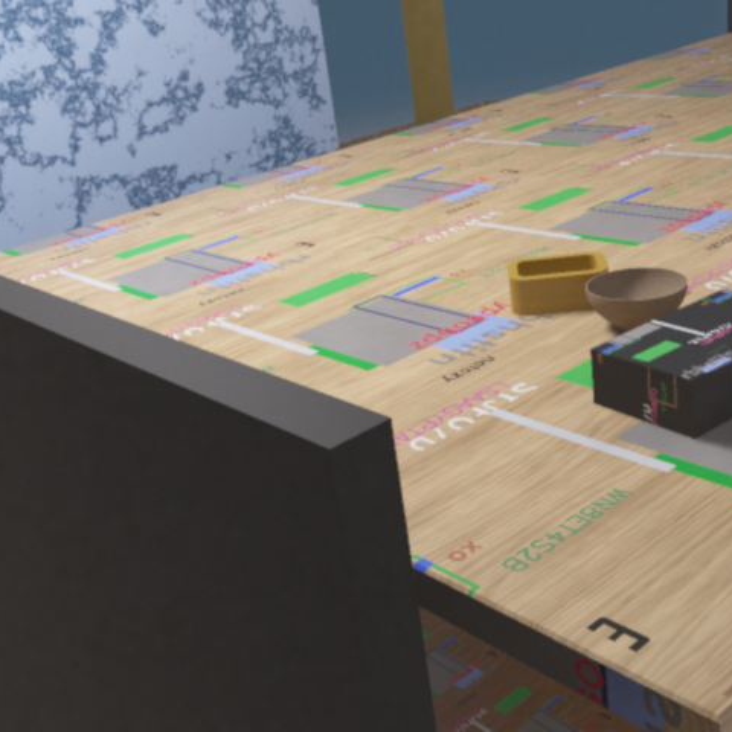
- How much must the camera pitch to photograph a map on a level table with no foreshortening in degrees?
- 68 deg
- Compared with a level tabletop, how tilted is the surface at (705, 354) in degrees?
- 0 deg
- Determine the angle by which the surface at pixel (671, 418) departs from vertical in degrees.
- 0 deg
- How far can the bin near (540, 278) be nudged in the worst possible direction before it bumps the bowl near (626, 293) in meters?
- 0.01 meters
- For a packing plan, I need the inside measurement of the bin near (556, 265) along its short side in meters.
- 0.04 meters
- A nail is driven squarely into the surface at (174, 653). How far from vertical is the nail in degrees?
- 90 deg
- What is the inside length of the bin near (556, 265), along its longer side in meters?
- 0.07 meters
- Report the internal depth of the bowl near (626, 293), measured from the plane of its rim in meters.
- 0.03 meters
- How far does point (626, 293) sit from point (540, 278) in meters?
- 0.07 meters
